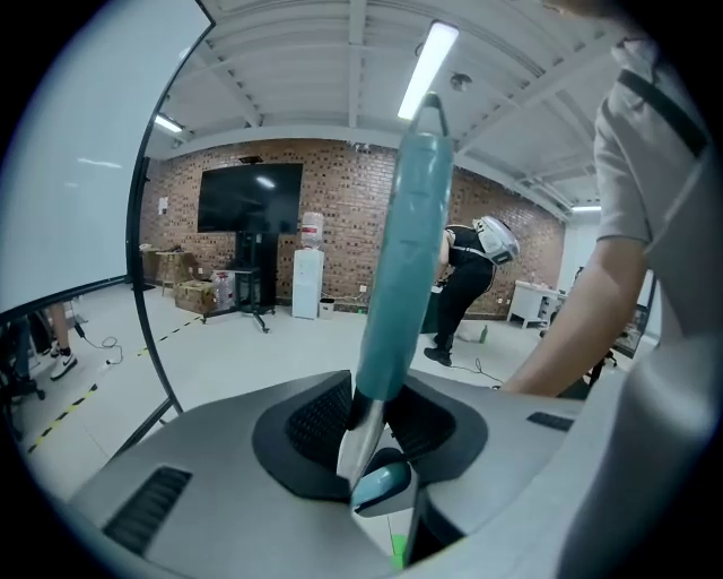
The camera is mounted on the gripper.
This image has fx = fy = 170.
the surface at column 358, row 279 z distance from camera	2.44 metres
the surface at column 358, row 279 ↔ the surface at column 496, row 176 distance	3.01 metres
the surface at column 465, row 187 depth beyond the surface at column 251, row 206	0.82 metres
the surface at column 397, row 134 observed depth	1.98 metres
est. distance the surface at column 465, row 187 to the surface at column 397, row 134	1.33 metres
farther from camera (the surface at column 241, row 198 vs the surface at column 279, row 312)	The surface at column 279, row 312
depth reading for the surface at column 496, row 176	2.23 metres
spatial distance the surface at column 279, row 312 to the surface at column 241, row 198	1.46 metres
